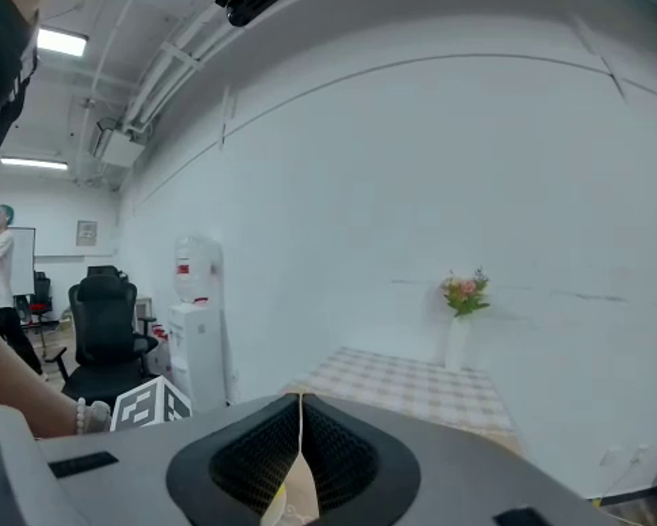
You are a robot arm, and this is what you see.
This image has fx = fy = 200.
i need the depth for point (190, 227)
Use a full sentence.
Point (190, 227) appears at a camera distance of 153.6 cm.
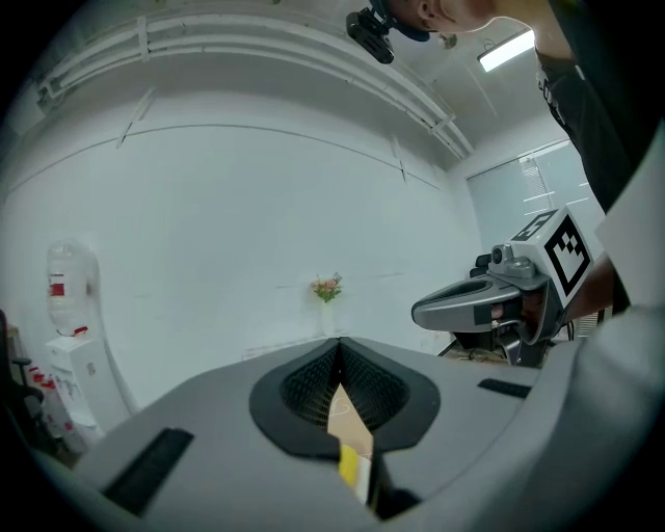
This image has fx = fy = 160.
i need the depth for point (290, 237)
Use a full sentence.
Point (290, 237) appears at a camera distance of 87.4 cm.
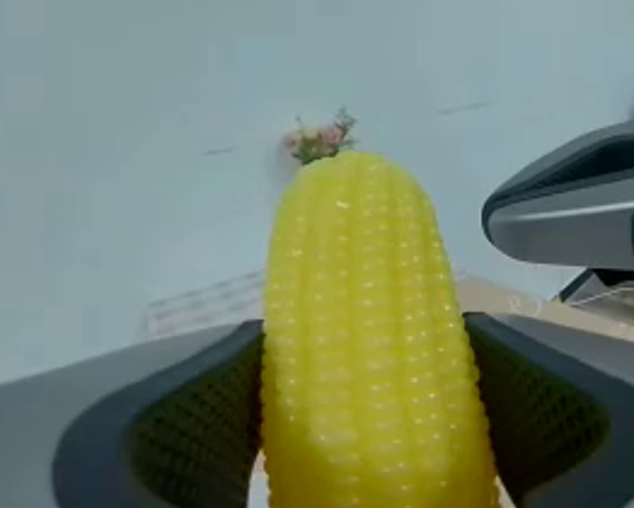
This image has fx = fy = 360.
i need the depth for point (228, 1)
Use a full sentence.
Point (228, 1) appears at a camera distance of 73.4 cm.
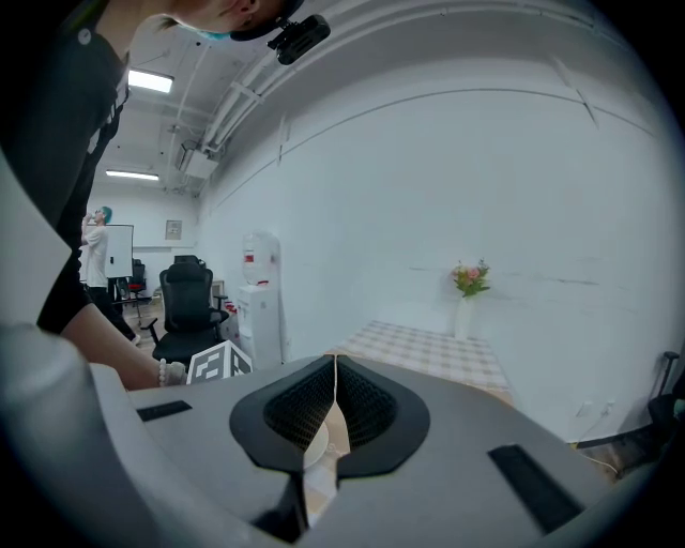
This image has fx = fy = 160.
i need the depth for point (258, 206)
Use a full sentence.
Point (258, 206) appears at a camera distance of 157.4 cm.
